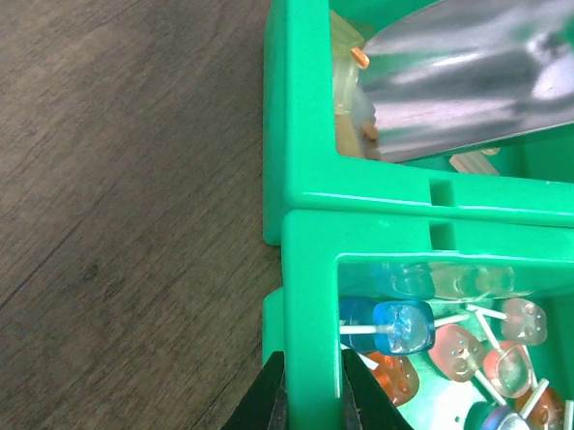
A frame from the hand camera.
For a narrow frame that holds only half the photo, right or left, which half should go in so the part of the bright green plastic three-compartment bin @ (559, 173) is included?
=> Right
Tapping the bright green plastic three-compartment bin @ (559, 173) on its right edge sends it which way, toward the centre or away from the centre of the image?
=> Toward the centre
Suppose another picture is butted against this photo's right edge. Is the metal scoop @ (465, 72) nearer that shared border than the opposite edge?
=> Yes
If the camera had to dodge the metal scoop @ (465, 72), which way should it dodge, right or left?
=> Left
